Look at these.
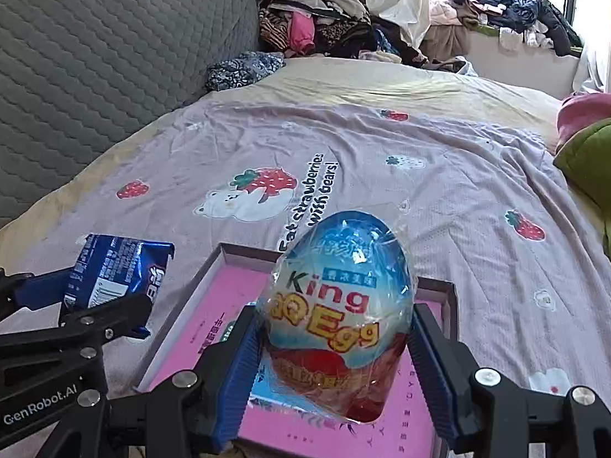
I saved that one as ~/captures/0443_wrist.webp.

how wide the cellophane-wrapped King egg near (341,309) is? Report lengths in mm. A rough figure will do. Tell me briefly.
Best guess: 47 mm.
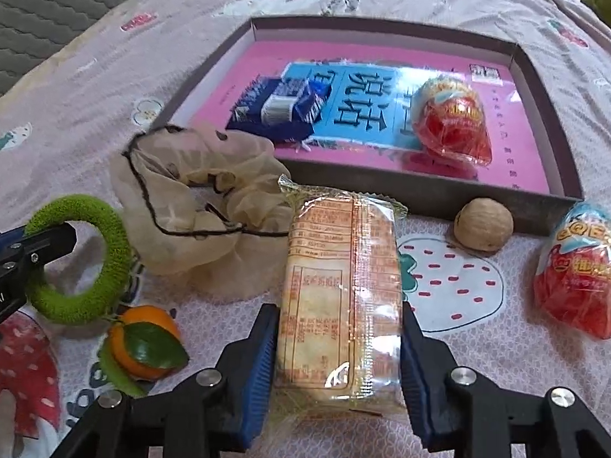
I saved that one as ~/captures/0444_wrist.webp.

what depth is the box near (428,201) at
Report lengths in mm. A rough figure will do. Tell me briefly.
Around 188 mm.
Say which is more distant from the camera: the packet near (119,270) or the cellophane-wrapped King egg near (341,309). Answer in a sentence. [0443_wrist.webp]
The packet is deeper.
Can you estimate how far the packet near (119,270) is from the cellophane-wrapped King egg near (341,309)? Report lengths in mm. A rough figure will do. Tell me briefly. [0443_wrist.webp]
About 139 mm, straight-line.
